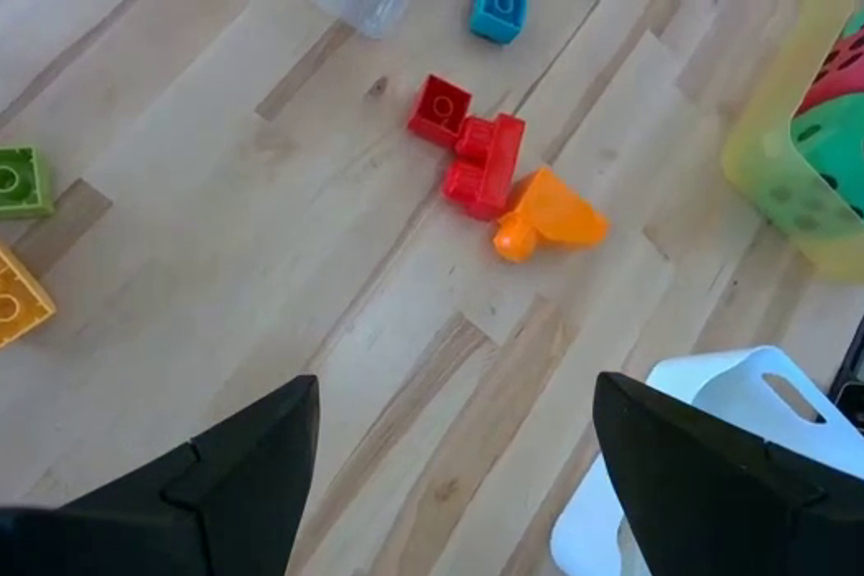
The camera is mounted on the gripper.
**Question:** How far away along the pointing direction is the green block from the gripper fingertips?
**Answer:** Around 18 centimeters.

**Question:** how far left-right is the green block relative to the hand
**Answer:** 22 centimeters left.

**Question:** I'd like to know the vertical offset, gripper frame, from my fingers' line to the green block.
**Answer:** 2 centimeters up.

